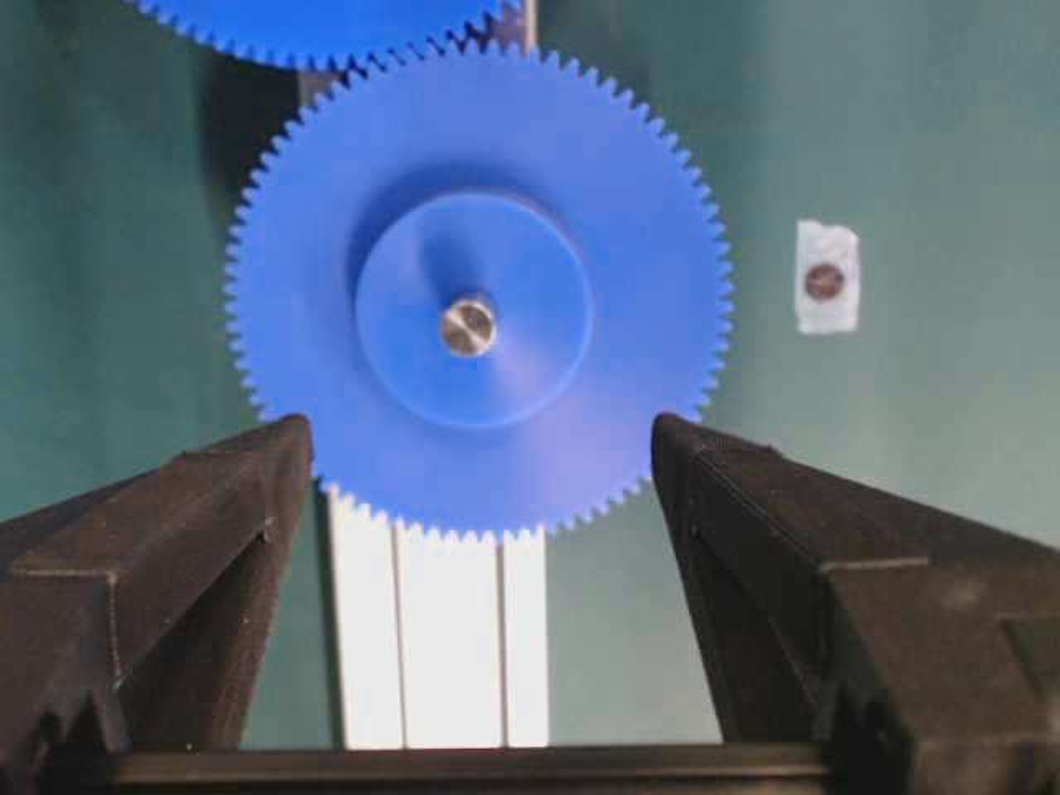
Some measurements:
Prompt: need width of the shaft
Measure in cm. Number only.
Response: 1.2

Prompt: Estimate how far from the lens the shaft is. Measure in cm. Number only.
Response: 23.1

